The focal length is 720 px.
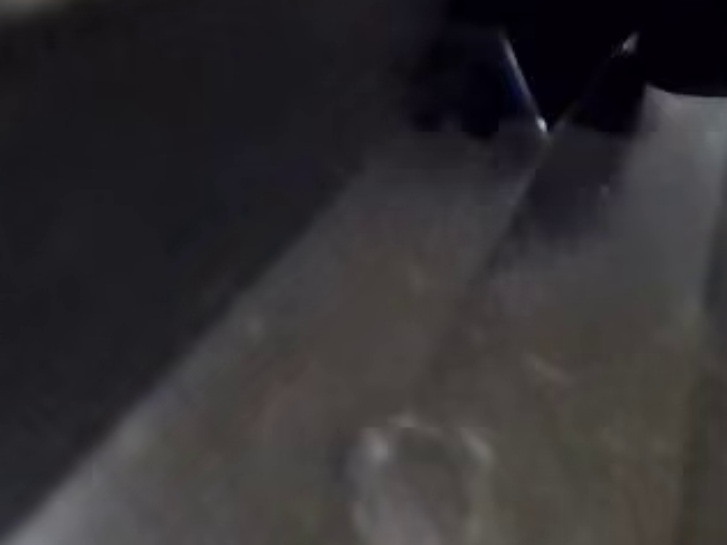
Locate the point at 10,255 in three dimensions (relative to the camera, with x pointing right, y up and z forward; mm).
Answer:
(-38, 2, 80)

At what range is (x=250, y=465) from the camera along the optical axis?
0.285 ft

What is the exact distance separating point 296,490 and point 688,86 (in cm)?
7.6

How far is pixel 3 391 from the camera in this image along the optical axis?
0.260 feet

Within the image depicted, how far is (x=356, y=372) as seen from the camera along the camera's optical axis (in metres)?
0.098

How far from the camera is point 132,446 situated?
0.276 ft

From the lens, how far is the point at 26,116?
0.259 ft

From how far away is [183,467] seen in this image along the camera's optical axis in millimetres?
85

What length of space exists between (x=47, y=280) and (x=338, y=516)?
0.140 ft

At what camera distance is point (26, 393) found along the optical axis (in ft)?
0.264

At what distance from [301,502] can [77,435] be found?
26mm

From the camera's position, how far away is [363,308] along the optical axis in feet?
0.335

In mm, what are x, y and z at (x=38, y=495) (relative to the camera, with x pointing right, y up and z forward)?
(-33, -23, 79)

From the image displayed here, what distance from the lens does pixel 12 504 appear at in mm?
78

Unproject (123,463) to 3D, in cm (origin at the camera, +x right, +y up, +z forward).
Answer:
(-2.6, -2.1, 8.3)
